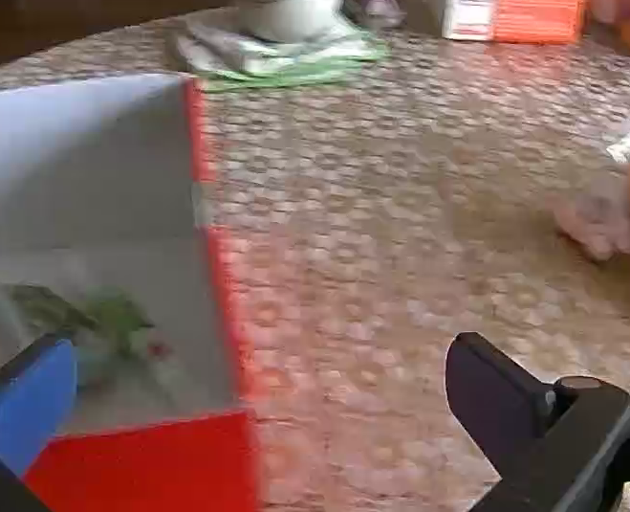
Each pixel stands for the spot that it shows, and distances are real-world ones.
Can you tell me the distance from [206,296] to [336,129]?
7.48 inches

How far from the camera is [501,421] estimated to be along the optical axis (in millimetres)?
122

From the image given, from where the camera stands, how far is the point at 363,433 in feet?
1.104

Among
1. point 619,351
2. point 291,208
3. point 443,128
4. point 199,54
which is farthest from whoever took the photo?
point 199,54

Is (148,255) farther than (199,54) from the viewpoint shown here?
No

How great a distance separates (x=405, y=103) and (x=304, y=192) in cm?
13.8

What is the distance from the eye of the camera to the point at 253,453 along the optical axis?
23.3 centimetres

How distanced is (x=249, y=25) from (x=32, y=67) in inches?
7.80

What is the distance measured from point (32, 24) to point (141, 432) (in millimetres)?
1810

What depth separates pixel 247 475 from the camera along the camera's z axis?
0.800ft

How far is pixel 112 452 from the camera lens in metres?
0.213

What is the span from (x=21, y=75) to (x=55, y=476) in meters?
0.463

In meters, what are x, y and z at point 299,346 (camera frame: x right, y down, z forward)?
(-0.008, 0.048, 0.374)

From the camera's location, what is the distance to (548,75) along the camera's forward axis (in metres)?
0.594

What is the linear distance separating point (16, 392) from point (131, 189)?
301mm

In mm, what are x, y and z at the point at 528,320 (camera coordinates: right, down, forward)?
(119, 37, 390)

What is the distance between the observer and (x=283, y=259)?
0.422 metres

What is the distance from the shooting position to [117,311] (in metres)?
0.364

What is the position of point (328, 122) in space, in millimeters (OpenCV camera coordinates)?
(10, -99, 531)

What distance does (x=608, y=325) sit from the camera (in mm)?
386

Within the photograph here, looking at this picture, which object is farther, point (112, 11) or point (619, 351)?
point (112, 11)

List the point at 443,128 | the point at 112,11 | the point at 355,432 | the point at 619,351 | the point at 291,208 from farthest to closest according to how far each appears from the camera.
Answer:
the point at 112,11 > the point at 443,128 > the point at 291,208 > the point at 619,351 > the point at 355,432
